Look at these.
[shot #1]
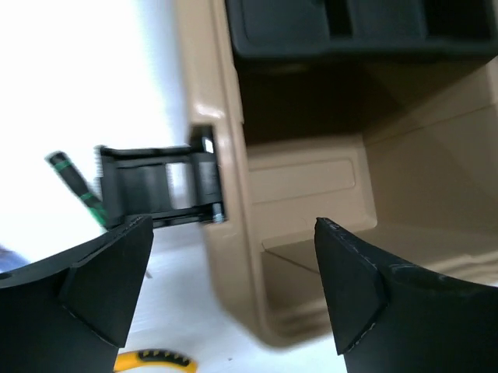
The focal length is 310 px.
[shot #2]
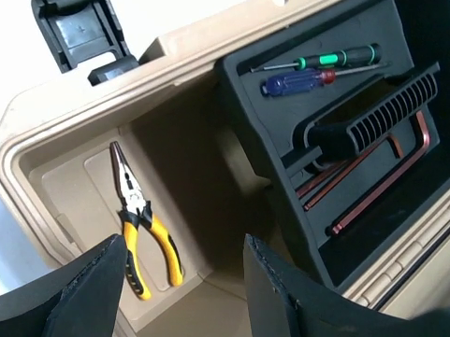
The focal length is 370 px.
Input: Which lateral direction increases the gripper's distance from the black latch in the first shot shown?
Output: right
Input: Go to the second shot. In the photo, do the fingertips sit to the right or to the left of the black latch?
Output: right
